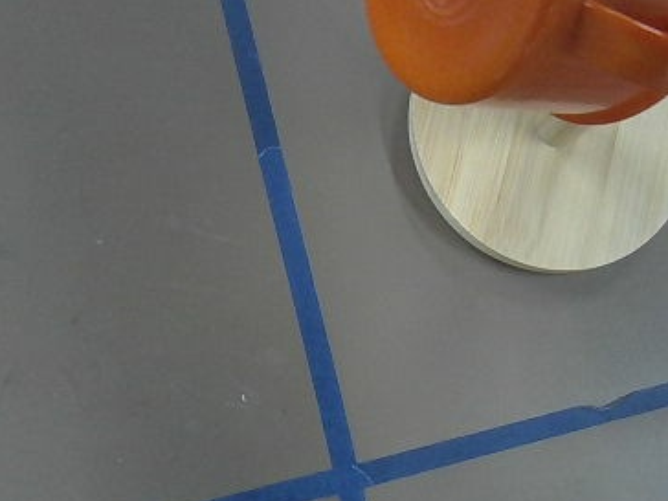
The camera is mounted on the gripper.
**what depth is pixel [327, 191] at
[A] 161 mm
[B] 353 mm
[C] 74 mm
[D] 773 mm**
[B]

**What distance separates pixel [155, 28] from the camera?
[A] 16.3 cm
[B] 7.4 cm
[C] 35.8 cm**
[C]

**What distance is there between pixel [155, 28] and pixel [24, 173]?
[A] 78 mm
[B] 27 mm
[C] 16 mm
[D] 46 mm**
[A]

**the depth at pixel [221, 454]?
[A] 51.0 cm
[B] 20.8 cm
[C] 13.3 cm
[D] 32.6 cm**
[D]

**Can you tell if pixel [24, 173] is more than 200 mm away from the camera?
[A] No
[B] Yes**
[B]

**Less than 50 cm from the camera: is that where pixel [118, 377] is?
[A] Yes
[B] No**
[A]

